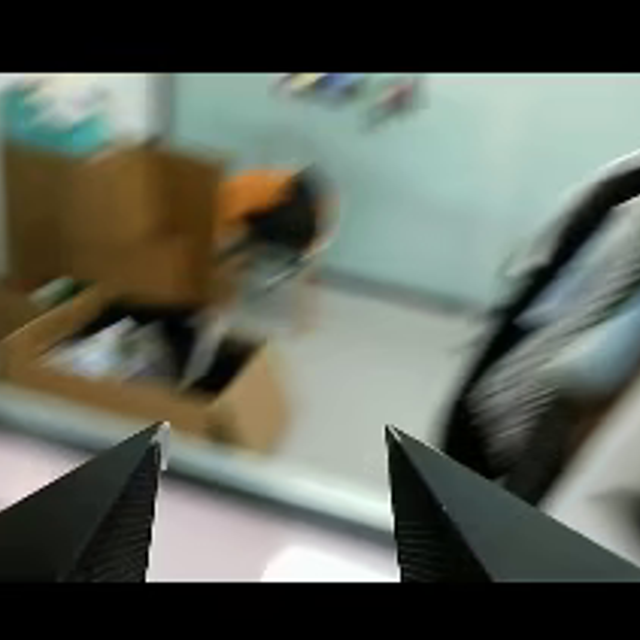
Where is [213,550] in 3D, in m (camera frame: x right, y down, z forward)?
(-0.138, 0.302, 0.886)

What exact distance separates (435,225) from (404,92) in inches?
23.24

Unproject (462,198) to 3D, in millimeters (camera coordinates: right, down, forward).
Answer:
(630, -537, 3189)

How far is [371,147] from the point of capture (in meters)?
3.138

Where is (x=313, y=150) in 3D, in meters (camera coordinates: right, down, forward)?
(-0.030, -0.754, 3.155)

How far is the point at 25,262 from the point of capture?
4.867 feet

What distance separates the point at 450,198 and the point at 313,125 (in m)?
0.686

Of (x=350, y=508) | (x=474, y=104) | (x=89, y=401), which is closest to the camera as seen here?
(x=350, y=508)

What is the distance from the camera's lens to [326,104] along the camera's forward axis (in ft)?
10.131

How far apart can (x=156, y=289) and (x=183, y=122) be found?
179.8 cm

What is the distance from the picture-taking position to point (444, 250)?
128.75 inches

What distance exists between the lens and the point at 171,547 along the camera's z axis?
34.52 inches

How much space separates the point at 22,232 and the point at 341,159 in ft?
6.343

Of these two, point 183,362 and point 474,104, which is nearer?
point 183,362

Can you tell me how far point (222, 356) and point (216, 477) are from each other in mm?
624

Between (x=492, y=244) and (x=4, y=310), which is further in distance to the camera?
(x=492, y=244)

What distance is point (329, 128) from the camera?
3121 mm

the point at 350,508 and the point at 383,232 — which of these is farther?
the point at 383,232

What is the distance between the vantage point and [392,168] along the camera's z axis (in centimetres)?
316.4

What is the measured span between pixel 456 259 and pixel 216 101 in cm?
129.0

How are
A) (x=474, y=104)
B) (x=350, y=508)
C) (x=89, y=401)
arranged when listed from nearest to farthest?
(x=350, y=508) → (x=89, y=401) → (x=474, y=104)

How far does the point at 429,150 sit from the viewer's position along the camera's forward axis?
3133 mm

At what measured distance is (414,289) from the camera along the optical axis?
10.896 ft
